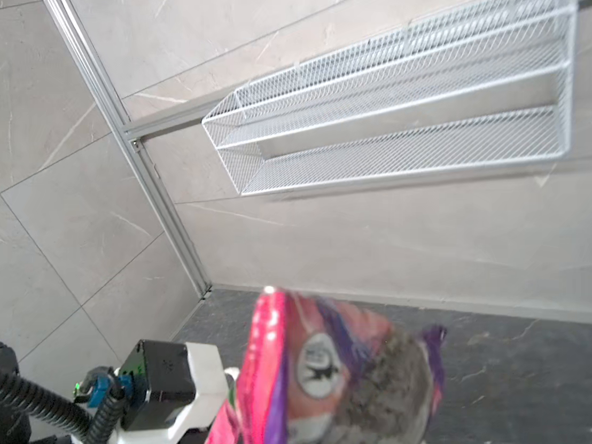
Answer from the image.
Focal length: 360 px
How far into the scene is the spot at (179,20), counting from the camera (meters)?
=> 0.613
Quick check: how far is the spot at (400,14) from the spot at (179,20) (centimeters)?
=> 36.6
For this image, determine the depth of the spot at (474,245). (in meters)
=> 0.601
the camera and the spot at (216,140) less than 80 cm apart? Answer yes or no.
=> yes
